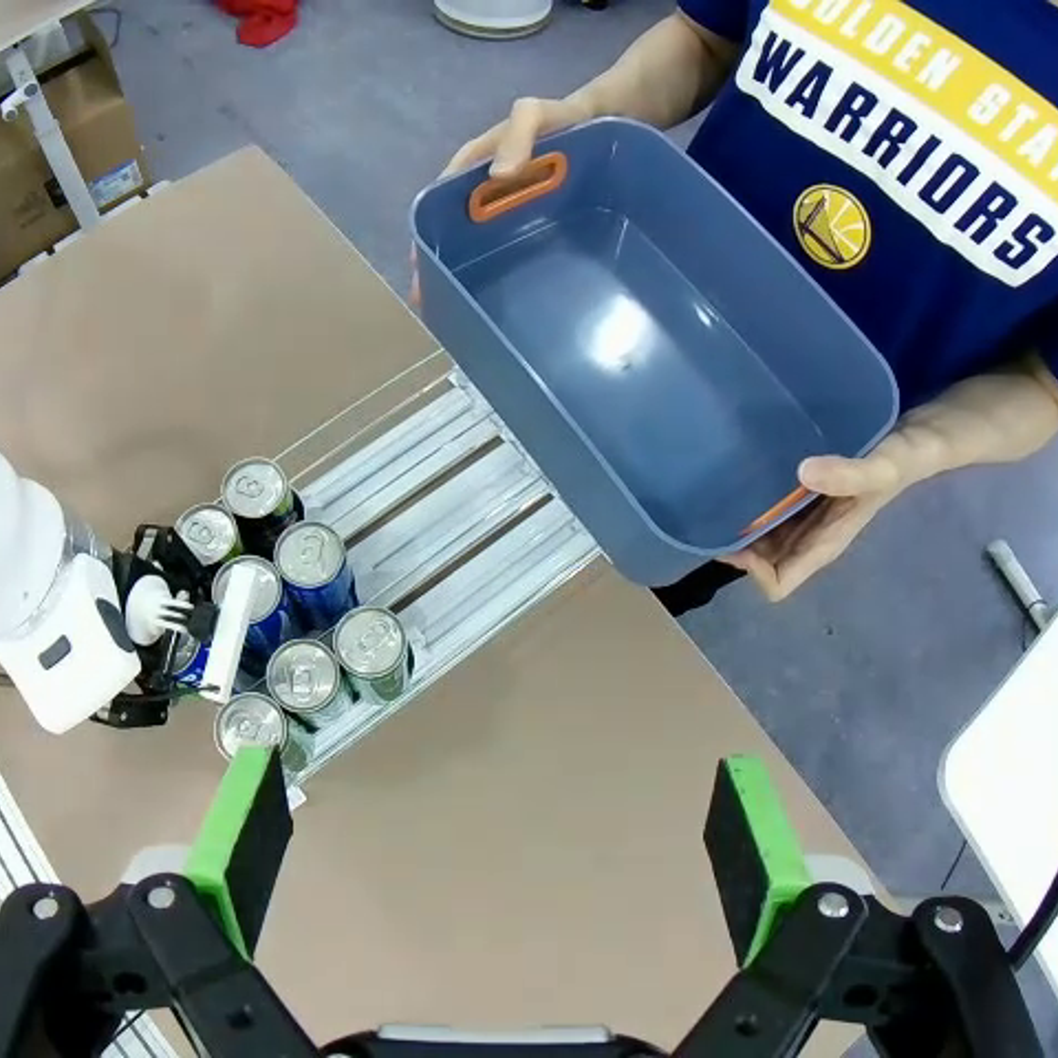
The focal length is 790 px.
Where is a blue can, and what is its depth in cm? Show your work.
Location: (314, 567)
Edges: (288, 588), (346, 562)
Size in pixels = sqrt((346 - 288)^2 + (588 - 562)^2) = 64 px
True size ≈ 4.7 cm
Distance = focal length * true size / size in pixels = 790 * 4.7 / 64 = 58.0 cm
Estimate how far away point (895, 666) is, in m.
1.686
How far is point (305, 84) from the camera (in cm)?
207.2
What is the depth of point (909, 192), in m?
0.444
